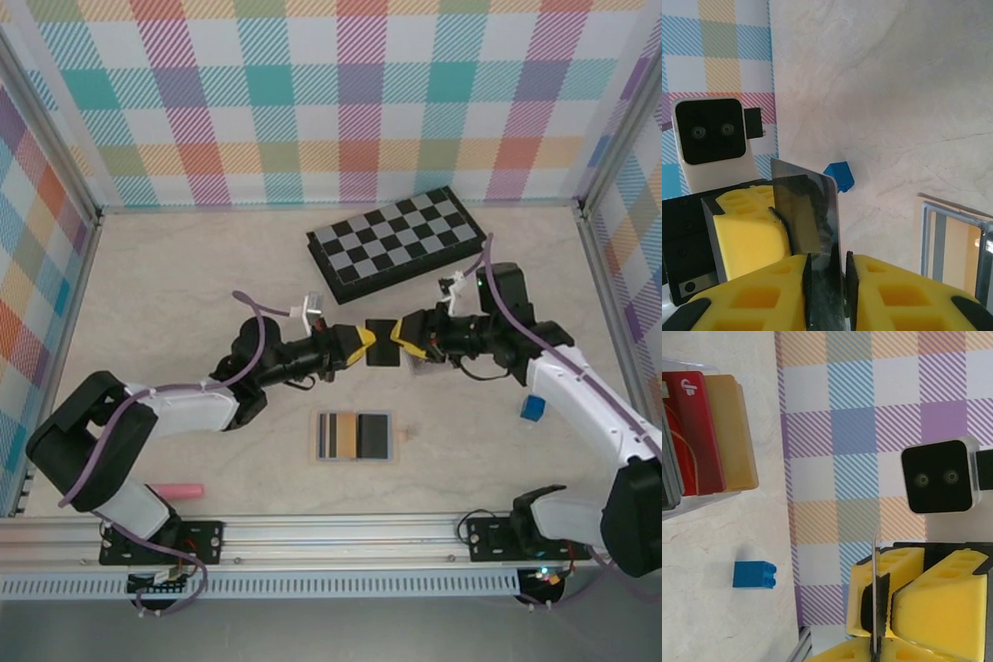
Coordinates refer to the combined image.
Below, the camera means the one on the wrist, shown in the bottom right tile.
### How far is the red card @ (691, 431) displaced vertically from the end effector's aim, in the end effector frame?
Moving 35 mm up aligns it.

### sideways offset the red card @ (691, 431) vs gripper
About 133 mm to the left.

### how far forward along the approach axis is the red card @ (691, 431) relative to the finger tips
Looks like 176 mm.

